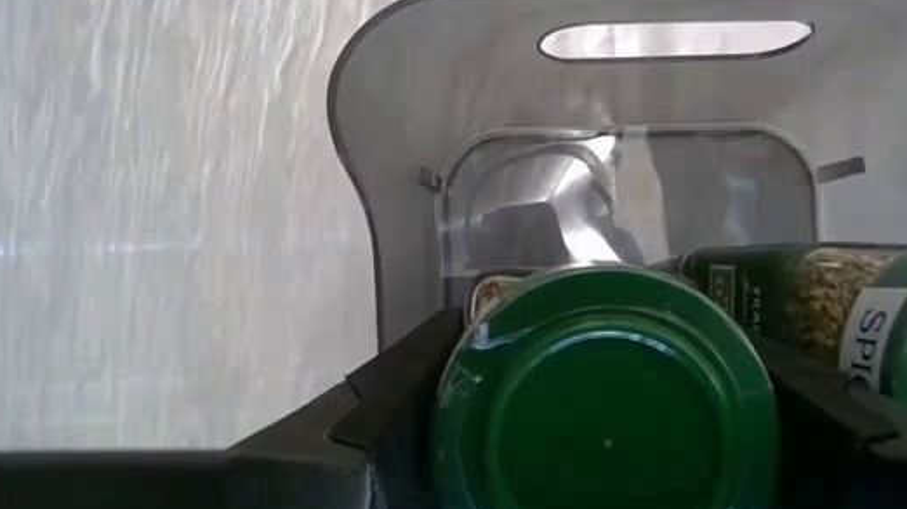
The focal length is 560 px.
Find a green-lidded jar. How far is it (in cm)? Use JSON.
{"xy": [605, 409], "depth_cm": 6.7}
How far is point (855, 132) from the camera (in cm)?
15.1
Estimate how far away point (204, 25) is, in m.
0.187
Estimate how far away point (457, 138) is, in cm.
17.8
